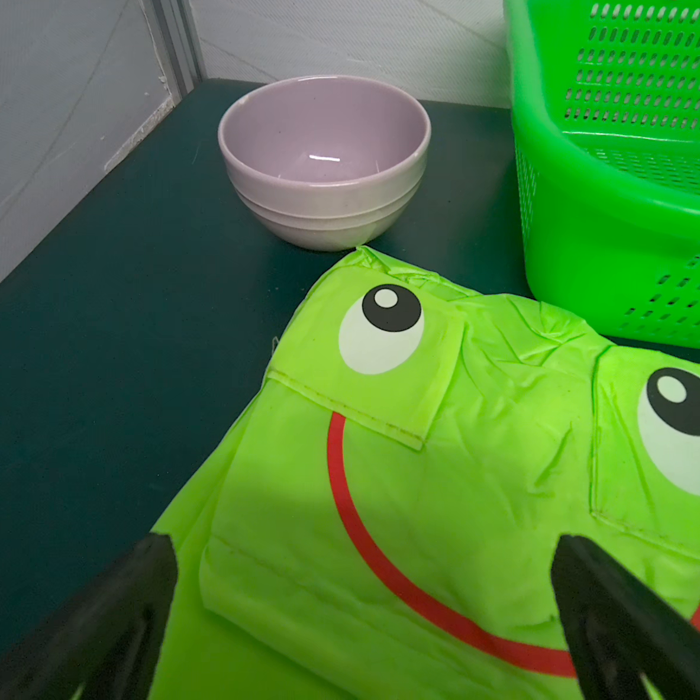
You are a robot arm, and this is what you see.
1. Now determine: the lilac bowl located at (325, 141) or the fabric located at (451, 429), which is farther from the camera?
lilac bowl
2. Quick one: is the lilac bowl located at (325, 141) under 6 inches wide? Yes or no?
Yes.
